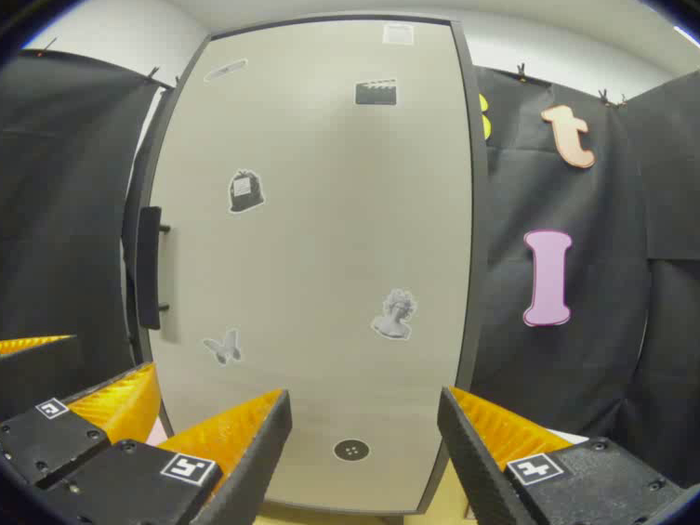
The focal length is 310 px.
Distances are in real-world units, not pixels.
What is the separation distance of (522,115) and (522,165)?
236 mm

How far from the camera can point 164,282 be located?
292 mm

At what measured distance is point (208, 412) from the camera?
0.293 m

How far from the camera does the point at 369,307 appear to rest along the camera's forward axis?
27.5cm

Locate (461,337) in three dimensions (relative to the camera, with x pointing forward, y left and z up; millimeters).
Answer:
(266, -105, -77)

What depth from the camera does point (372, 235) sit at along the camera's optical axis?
0.901 feet

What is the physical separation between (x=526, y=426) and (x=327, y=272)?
0.219 meters

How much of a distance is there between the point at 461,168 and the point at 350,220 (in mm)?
120

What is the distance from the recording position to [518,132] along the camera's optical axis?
0.852 metres

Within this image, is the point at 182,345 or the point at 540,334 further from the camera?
the point at 540,334

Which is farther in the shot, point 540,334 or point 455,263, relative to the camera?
point 540,334

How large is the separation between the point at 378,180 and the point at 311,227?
7.8cm

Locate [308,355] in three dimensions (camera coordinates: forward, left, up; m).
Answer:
(0.281, 0.041, -0.101)

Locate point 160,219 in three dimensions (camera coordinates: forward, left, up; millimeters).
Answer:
(270, 194, 57)

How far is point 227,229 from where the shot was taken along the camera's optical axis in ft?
0.942

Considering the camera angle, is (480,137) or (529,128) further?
(529,128)

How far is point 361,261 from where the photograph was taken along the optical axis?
0.905ft

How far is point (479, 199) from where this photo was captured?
26.1 centimetres

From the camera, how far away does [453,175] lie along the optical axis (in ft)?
0.874

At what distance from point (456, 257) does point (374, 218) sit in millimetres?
85

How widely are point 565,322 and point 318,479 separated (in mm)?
912
